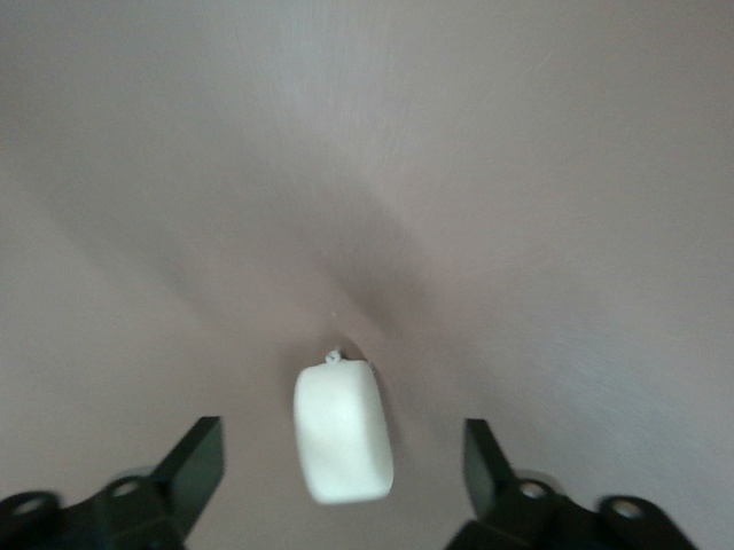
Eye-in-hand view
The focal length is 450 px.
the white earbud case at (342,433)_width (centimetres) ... 4
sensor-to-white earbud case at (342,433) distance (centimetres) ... 20
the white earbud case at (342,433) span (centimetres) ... 7
